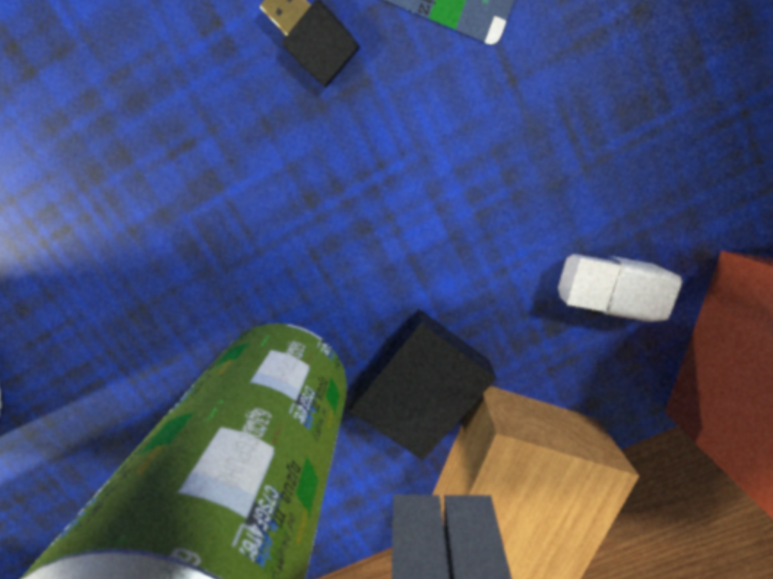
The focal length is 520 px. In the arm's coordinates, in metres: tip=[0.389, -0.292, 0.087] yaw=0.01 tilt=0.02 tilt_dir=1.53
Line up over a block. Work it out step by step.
Block: at (421, 385)
Going straight down, the gripper lands at: (426, 390)
Gap right in the image ≈ -0.002 m
Gap up in the image ≈ 0.002 m
Image right, in the arm's axes = (cos(yaw), sin(yaw)) = (cos(0.01), sin(0.01)) = (1.000, 0.010)
Image up, in the arm's axes = (-sin(yaw), cos(yaw)) = (-0.010, 1.000)
Move = gap right × image right + gap up × image up = -0.002 × (1.000, 0.010) + 0.002 × (-0.010, 1.000) = (-0.002, 0.002) m
New position = tip + move = (0.389, -0.292) + (-0.002, 0.002) = (0.387, -0.290) m
Length of the move = √((-0.002)² + 0.002²) = 0.003 m
Lined up before the move (within 0.02 m)? 0.003 < 0.02, so yes
